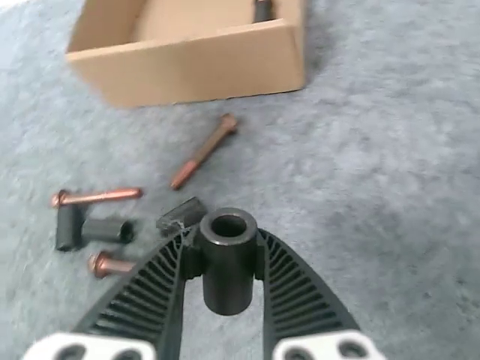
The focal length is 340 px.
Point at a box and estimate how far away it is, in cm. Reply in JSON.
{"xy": [188, 71], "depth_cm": 26.8}
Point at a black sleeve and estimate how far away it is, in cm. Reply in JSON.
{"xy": [226, 278], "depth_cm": 11.9}
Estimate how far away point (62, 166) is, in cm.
31.2
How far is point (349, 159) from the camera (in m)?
0.243
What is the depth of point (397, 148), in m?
0.237
